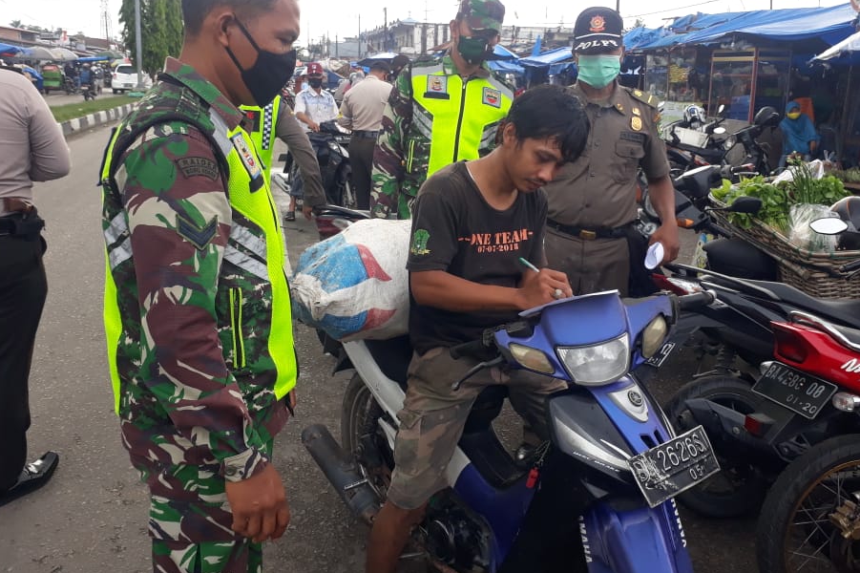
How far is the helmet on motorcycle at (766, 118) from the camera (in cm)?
674.0
